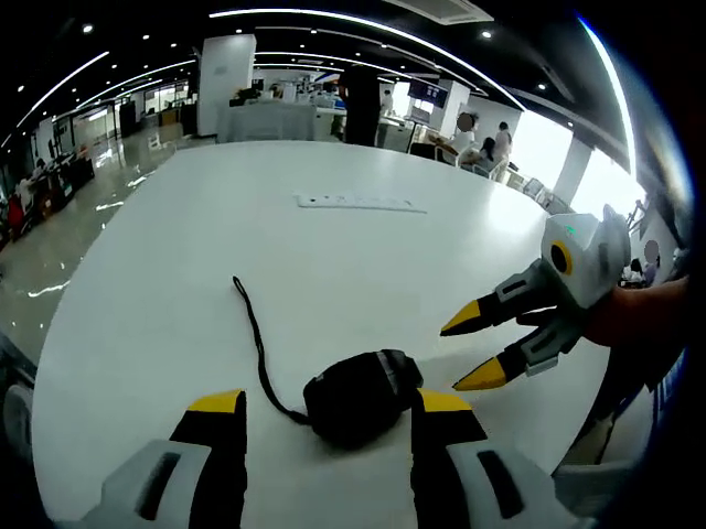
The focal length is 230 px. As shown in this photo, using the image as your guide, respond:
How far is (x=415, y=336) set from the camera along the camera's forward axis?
25.0cm

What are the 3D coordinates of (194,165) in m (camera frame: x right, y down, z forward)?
(-0.428, -0.332, 0.530)

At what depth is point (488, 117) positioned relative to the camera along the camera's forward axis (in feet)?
10.94

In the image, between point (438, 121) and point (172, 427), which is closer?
point (172, 427)

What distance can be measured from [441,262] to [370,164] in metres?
0.43

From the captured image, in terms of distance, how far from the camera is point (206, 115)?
2.98 metres

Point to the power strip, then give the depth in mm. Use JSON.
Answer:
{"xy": [359, 202], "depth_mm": 445}

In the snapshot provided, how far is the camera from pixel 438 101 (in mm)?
3573

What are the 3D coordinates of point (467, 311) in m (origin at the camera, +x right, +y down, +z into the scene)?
(0.108, 0.028, 0.177)

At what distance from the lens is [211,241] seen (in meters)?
0.31

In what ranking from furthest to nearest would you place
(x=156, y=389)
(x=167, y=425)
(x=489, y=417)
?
(x=489, y=417), (x=156, y=389), (x=167, y=425)

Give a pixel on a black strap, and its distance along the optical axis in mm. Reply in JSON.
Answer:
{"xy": [261, 363], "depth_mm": 202}

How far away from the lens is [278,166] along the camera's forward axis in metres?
0.54

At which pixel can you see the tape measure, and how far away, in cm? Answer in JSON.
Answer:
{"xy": [360, 395], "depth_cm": 12.9}

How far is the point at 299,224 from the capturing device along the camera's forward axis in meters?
0.37

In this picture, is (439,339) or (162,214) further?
(162,214)

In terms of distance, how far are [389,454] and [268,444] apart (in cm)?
10.5

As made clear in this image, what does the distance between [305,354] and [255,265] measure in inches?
5.51

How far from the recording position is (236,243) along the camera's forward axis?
0.32 meters

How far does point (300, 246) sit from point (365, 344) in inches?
6.70
